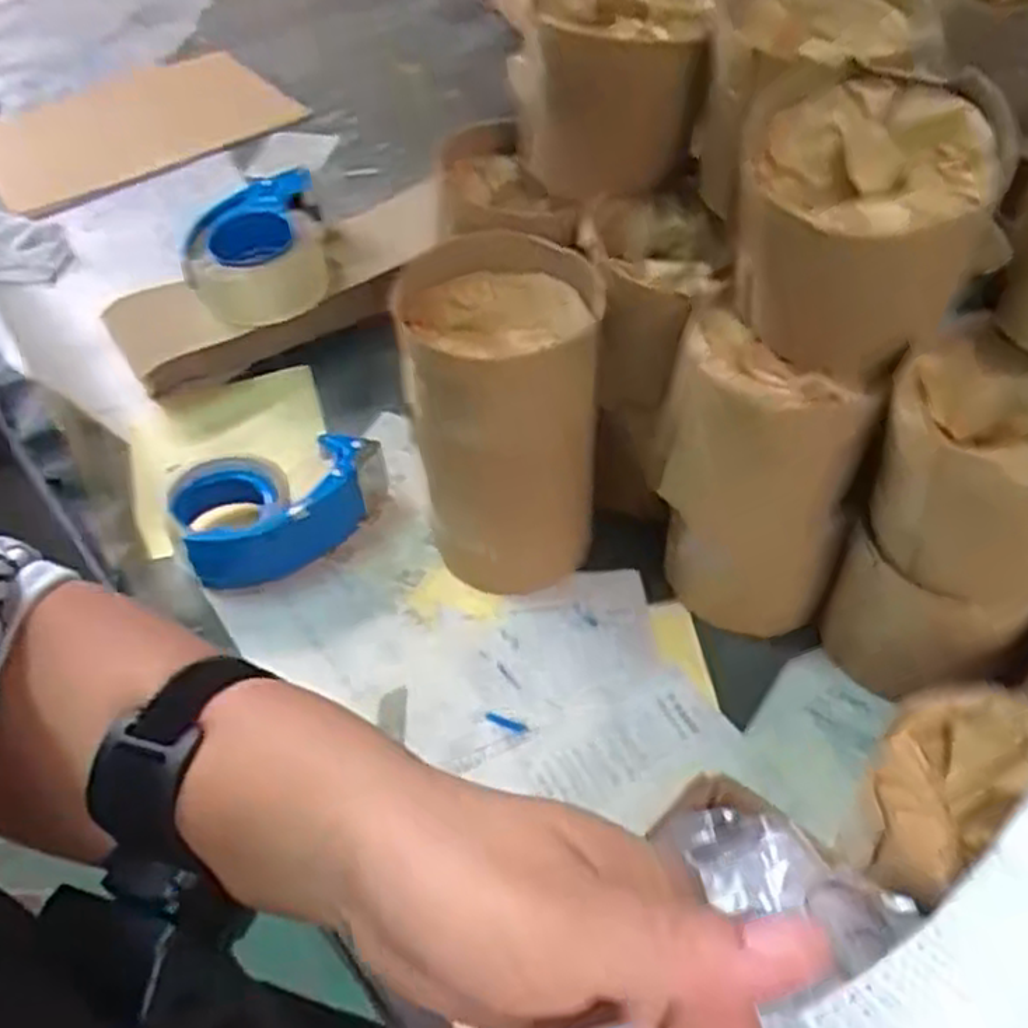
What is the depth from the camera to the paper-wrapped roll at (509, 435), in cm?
63.1
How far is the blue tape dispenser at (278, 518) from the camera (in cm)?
69.2
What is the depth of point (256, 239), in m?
0.817
